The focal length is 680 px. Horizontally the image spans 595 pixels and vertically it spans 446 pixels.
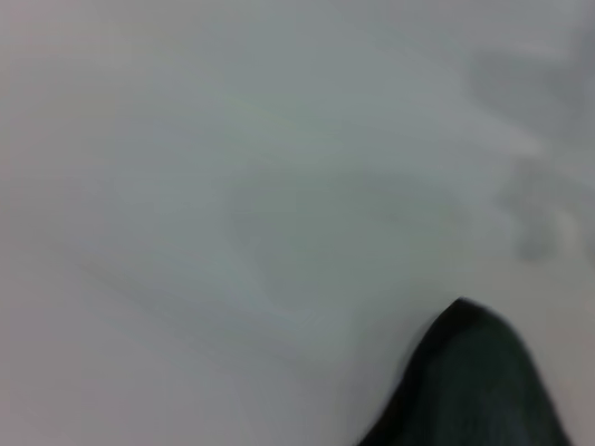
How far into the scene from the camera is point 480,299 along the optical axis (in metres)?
0.255

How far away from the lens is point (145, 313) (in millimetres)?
234

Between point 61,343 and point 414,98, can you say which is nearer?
point 61,343

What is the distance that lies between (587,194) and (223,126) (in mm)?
158

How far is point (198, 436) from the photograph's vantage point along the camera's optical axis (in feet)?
0.693

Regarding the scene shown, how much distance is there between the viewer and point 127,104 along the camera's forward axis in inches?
11.54

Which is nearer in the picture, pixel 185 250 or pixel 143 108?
pixel 185 250

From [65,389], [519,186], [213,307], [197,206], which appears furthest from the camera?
[519,186]

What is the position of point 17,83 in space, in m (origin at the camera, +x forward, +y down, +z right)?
(0.292, -0.060, -0.120)

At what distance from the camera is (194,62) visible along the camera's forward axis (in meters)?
0.314

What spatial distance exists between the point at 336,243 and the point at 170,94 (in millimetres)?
103

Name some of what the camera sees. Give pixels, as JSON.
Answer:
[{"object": "rag", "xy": [474, 408]}]

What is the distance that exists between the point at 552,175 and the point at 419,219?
0.224ft

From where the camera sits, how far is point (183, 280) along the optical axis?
24.4 centimetres

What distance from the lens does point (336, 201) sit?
27.5 cm

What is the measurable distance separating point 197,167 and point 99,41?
88mm

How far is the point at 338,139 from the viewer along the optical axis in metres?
0.296

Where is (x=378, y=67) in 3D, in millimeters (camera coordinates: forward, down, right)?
(328, -75, 39)
